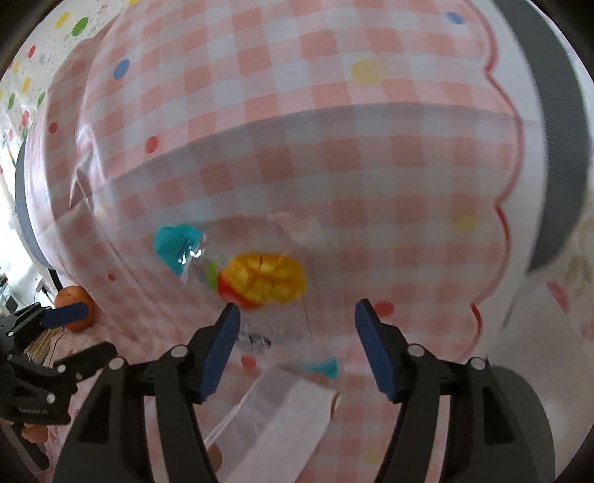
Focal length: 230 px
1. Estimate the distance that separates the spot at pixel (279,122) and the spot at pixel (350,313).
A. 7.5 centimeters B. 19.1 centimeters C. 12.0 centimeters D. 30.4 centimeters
C.
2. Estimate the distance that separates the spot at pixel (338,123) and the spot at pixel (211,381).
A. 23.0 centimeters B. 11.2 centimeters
B.
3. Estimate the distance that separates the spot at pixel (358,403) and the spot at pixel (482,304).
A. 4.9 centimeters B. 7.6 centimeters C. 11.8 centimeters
C.
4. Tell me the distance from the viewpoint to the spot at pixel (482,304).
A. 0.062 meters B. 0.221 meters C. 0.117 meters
C.
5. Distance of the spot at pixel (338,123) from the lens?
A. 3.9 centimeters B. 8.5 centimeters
B.
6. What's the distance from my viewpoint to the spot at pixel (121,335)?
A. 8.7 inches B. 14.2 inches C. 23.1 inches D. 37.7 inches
A.
